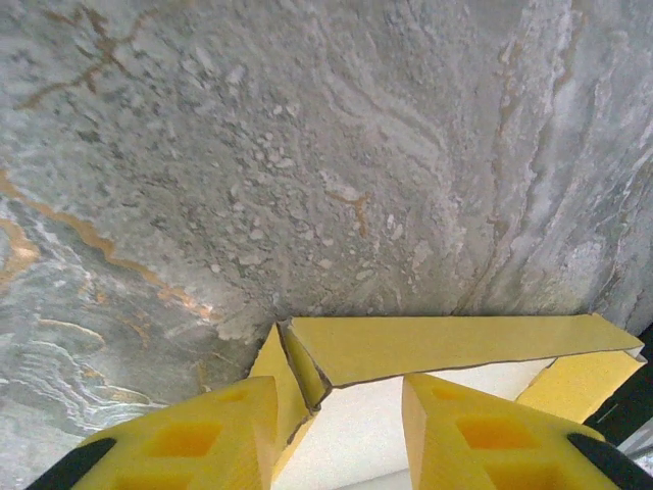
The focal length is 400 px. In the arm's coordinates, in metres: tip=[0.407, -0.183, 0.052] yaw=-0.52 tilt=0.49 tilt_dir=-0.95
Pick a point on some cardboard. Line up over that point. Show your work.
Cardboard: at (341, 366)
Going straight down, the gripper lands at: (319, 363)
Gap right in the picture ≈ 0.006 m
Gap up in the picture ≈ -0.004 m
Picture right, in the arm's axes = (cos(yaw), sin(yaw)) = (cos(-0.52), sin(-0.52)) = (0.868, -0.497)
Picture up, in the arm's axes = (-sin(yaw), cos(yaw)) = (0.497, 0.868)
Move = gap right * picture right + gap up * picture up = 0.006 * (0.868, -0.497) + (-0.004) * (0.497, 0.868) = (0.003, -0.006) m
Goal = tip + move = (0.407, -0.183) + (0.003, -0.006) = (0.410, -0.189) m
Distance to move = sqrt(0.003^2 + (-0.006)^2) = 0.007 m
Lined up to begin with (within 0.02 m)? 0.007 < 0.02, so yes
